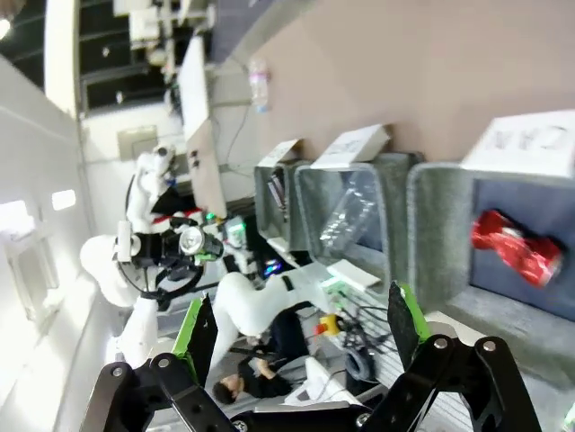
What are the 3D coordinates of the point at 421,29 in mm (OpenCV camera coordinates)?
(203, -290, 404)

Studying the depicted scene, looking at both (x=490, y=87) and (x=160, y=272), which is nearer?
(x=490, y=87)

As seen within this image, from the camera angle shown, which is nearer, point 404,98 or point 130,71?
point 404,98

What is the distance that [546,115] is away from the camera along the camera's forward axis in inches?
9.95

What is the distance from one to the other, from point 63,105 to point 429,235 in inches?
213.38

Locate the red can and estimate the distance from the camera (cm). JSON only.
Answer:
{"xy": [516, 248], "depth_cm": 31.4}

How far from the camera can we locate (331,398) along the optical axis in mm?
1054

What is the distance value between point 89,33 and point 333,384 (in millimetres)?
5675

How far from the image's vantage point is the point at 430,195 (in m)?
0.41

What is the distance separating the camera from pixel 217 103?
9.426 feet

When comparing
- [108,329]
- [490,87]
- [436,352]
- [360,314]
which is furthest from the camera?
[108,329]

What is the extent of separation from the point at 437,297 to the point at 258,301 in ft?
2.09

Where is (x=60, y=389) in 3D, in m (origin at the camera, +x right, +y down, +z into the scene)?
(-1.869, 1.377, 1.963)

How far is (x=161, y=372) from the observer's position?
0.09 metres

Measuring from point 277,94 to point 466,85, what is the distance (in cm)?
64.1

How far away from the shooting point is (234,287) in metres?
0.99

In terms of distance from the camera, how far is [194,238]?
25.05 inches

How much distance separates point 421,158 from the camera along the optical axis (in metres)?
0.48
